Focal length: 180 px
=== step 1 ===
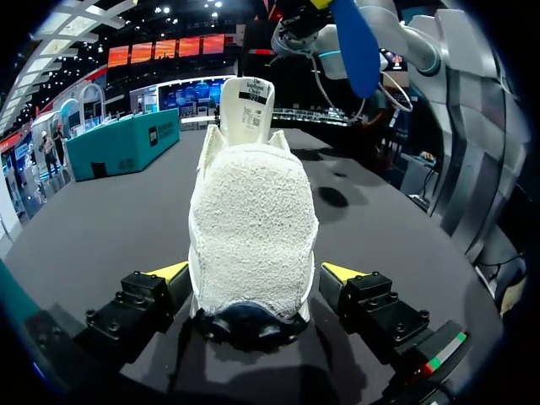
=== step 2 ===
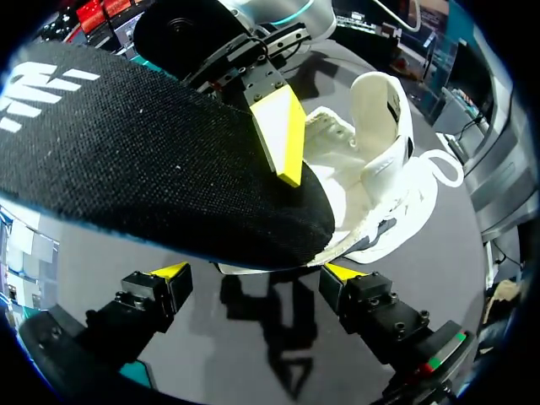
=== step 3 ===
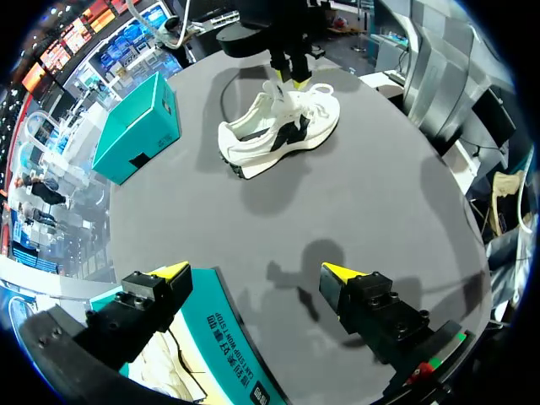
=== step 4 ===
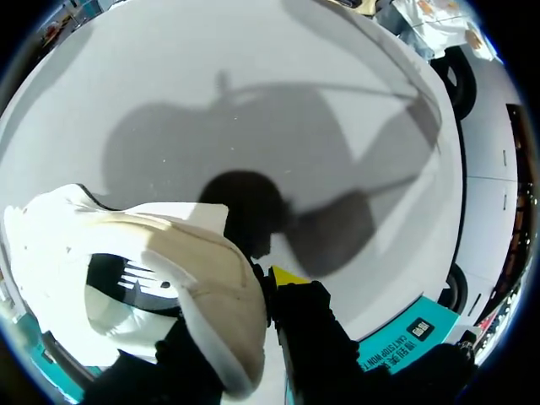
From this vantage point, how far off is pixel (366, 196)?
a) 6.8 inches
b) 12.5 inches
a
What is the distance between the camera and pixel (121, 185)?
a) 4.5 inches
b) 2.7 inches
a
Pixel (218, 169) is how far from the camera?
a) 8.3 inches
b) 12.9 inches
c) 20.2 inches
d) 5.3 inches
d
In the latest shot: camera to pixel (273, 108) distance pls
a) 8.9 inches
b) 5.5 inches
b
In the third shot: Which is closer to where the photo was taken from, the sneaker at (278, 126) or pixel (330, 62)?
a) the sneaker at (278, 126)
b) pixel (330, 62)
a
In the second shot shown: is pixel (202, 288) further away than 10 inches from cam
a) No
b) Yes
a
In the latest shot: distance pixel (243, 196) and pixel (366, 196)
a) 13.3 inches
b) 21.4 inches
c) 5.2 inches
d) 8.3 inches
c
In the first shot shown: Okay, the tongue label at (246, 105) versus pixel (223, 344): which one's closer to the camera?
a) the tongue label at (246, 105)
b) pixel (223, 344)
b
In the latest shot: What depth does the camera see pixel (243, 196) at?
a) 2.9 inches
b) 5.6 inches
b
